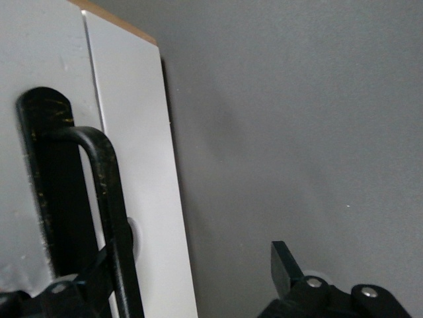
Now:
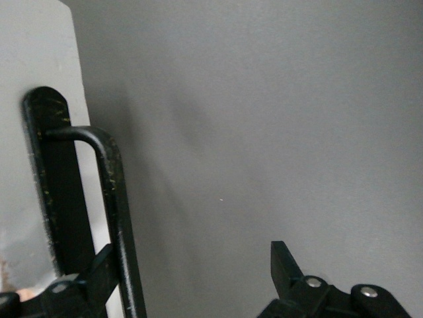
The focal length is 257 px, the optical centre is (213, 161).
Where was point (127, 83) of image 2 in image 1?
[244, 71]
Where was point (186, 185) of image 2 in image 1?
[303, 188]
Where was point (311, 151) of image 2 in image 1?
out of view
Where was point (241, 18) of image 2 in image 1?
out of view
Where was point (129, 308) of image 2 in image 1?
moved
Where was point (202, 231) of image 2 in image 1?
[319, 241]
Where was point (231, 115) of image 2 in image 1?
[369, 108]
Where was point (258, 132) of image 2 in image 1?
[403, 128]
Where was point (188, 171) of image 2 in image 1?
[307, 172]
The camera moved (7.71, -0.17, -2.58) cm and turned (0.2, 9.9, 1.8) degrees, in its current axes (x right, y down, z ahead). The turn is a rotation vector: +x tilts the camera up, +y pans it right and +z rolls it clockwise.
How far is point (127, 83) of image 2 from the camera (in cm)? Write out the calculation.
In image 1: (244, 71)
Lens distortion: small
With the camera's turn undone = (244, 71) rotated by (-0.2, -9.9, -1.8) degrees = (197, 72)
Shift in x = 197 − 127 = 70 px
Pixels from centre = 197 − 213 = -16 px
Depth = (focal length × move right − pixels from centre × move ahead) ÷ shift = (257 × 7.71 − (-16) × (-2.58)) ÷ 70 = (1981.47 − 41.28) ÷ 70 = 1940.19 ÷ 70 = 27.7 cm
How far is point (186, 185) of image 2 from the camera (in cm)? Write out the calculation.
In image 1: (303, 188)
Lens distortion: small
With the camera's turn undone = (303, 188) rotated by (-0.2, -9.9, -1.8) degrees = (256, 186)
Shift in x = 256 − 186 = 70 px
Pixels from centre = 256 − 213 = 43 px
Depth = (focal length × move right − pixels from centre × move ahead) ÷ shift = (257 × 7.71 − 43 × (-2.58)) ÷ 70 = (1981.47 − (-110.94)) ÷ 70 = 2092.41 ÷ 70 = 29.9 cm
